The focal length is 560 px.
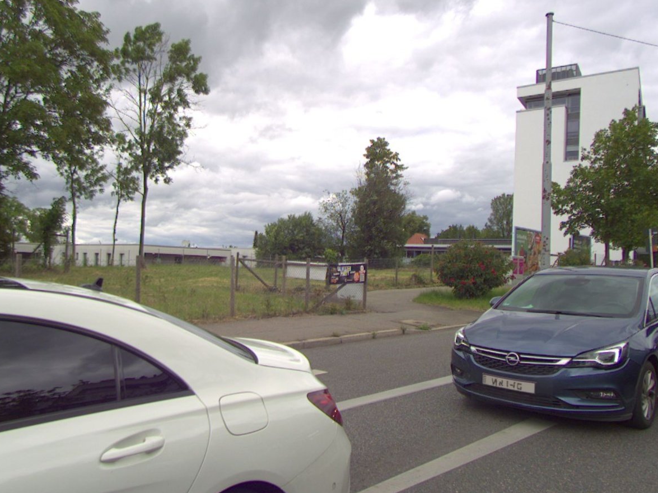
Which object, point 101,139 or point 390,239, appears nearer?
point 101,139

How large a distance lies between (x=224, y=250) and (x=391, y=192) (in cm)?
2075

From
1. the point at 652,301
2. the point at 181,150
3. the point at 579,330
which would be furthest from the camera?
the point at 181,150

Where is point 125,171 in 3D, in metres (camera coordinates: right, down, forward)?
(-14.81, -5.27, 39.03)

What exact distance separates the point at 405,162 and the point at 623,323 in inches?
2555

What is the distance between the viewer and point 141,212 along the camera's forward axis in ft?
105

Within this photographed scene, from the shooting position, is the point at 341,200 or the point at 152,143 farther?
the point at 341,200

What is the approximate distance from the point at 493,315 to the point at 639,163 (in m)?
24.7

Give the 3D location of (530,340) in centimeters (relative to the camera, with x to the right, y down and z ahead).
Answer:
(185, 84, 545)

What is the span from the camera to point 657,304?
6.64 meters

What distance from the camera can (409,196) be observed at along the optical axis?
6047 centimetres

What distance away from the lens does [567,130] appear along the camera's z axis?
75822 mm

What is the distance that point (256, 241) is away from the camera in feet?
181

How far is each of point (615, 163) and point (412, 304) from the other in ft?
52.8

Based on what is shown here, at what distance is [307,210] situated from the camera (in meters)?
58.1

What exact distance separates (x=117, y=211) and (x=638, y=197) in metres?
31.4

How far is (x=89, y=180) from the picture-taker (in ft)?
120

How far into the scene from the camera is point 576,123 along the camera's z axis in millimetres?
76939

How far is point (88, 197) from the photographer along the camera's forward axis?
1480 inches

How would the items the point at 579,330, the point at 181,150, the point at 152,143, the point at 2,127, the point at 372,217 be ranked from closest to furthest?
1. the point at 579,330
2. the point at 2,127
3. the point at 181,150
4. the point at 152,143
5. the point at 372,217

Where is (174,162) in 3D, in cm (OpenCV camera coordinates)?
(-886, -465, 3107)

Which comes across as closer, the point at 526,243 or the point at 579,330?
the point at 579,330

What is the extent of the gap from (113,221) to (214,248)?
26.6m
